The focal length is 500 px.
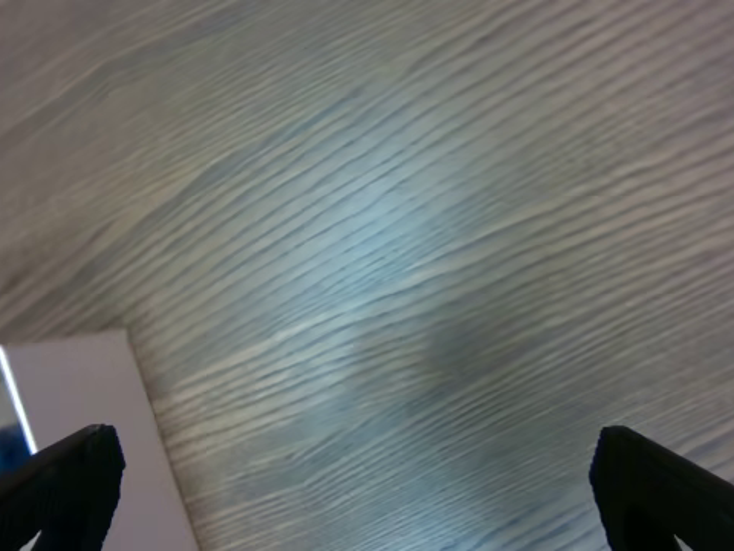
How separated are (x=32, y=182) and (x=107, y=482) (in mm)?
329

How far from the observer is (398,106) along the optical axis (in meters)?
0.319

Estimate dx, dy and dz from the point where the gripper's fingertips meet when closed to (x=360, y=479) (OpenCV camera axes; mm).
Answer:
(-1, 95, 220)

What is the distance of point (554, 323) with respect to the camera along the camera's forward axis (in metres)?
0.307

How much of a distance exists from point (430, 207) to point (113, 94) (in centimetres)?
23.2

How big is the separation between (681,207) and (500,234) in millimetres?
107

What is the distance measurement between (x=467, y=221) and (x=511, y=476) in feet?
0.523

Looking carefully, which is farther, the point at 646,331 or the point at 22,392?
the point at 646,331

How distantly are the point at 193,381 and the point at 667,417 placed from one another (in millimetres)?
295

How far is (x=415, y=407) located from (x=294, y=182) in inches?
6.44

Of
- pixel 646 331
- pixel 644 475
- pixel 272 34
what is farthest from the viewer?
pixel 272 34

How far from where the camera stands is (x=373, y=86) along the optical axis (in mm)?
321

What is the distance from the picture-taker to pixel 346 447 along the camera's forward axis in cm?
31.6

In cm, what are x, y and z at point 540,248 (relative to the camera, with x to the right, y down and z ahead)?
(10.6, -1.7, 30.9)

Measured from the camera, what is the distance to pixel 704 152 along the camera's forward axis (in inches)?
11.89

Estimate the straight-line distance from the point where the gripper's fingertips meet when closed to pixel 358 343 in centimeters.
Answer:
22.2

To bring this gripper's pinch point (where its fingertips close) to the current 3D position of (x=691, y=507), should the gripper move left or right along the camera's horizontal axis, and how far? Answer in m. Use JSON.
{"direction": "right", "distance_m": 0.048}

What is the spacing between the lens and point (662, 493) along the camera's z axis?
75 mm

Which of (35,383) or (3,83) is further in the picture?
(3,83)

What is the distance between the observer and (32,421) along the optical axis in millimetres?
228

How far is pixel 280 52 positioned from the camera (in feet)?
1.071

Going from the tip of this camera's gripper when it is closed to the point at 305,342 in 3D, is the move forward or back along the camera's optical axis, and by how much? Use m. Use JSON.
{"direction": "forward", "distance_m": 0.225}

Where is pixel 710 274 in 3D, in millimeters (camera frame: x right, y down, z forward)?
(204, 0, 300)

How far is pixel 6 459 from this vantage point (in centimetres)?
30.5

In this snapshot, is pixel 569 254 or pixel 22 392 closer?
pixel 22 392

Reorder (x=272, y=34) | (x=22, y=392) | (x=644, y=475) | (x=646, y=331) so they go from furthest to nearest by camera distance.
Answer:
(x=272, y=34), (x=646, y=331), (x=22, y=392), (x=644, y=475)

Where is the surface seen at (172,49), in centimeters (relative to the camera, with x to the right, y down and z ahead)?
(-13.4, -15.5, 33.3)
